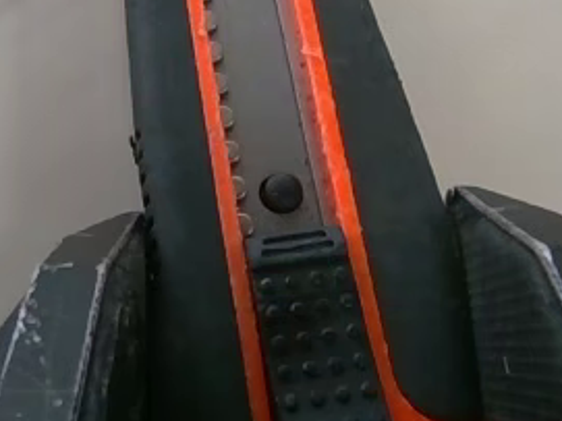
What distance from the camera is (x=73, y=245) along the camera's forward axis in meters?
0.079

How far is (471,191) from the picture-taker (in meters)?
0.091

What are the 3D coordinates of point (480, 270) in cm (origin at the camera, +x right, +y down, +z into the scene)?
(2.0, 0.6, 8.4)

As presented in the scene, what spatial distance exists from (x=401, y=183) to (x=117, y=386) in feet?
0.137

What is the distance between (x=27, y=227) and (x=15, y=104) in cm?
1.8

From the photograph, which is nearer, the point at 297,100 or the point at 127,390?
the point at 127,390

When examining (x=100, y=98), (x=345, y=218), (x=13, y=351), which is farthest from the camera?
(x=100, y=98)

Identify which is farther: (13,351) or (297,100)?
(297,100)

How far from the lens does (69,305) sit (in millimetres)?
68

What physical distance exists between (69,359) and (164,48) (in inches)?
1.90

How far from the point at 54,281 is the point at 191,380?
0.063ft

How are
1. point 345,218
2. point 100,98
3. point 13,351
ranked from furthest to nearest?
point 100,98 → point 345,218 → point 13,351

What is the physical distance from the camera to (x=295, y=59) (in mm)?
101

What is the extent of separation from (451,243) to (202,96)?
0.110 feet

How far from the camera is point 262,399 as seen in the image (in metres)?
0.083

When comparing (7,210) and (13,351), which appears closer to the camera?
(13,351)

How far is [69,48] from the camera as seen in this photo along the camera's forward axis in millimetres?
114

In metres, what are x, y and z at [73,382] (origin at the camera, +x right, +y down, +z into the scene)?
(-0.016, 0.013, 0.062)

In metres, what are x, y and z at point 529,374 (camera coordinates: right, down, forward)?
(0.021, 0.014, 0.072)

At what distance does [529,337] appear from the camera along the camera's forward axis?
0.236 ft

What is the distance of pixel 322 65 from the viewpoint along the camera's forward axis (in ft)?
0.328

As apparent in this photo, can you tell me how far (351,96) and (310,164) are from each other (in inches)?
0.40

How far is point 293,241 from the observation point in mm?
90
